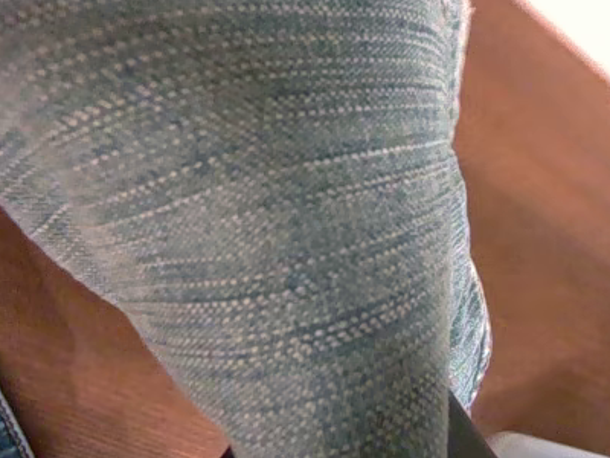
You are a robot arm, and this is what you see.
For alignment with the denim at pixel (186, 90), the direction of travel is left.
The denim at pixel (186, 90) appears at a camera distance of 6.4 centimeters.
